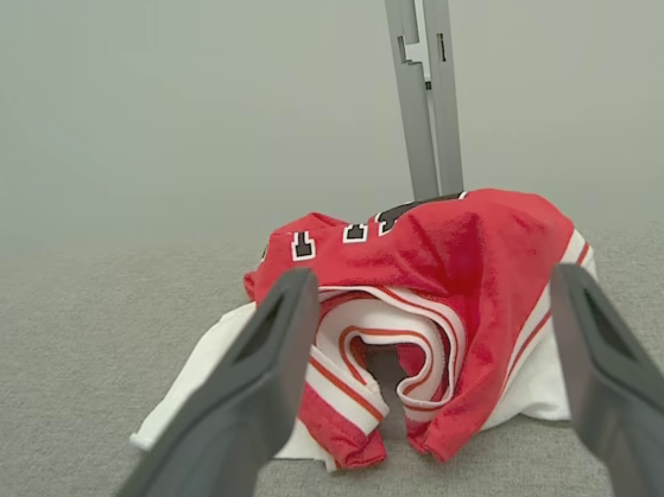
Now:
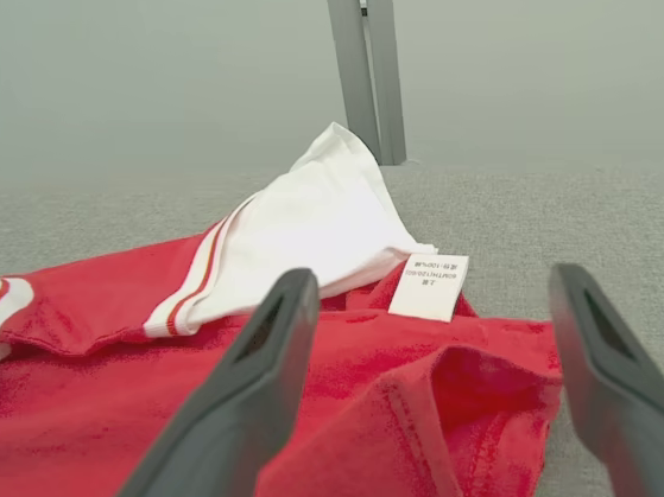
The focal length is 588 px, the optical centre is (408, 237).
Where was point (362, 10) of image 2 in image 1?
[426, 84]
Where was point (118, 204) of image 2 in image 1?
[235, 257]
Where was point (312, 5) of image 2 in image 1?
[383, 85]
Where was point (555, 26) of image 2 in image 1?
[602, 97]
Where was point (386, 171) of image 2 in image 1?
hidden
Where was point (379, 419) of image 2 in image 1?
moved
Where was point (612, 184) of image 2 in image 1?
out of view
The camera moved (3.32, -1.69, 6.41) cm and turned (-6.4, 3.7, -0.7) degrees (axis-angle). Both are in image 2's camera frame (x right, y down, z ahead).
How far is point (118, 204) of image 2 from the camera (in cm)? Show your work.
Match in image 1: (235, 257)
Lens distortion: small
Corrected for the turn = (235, 257) rotated by (6.4, -3.7, 0.7) degrees = (192, 189)
Parallax in x = 192 − 118 = 74 px
Pixels from centre = 192 − 408 = -216 px
Depth = (focal length × move right − pixels from centre × move ahead) ÷ parallax = (588 × 3.32 − (-216) × 6.41) ÷ 74 = (1952.16 − (-1384.56)) ÷ 74 = 3336.72 ÷ 74 = 45.1 cm
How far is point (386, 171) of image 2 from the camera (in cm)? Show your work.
Match in image 1: hidden, so can't triangulate
Estimated depth ≈ 45.9 cm
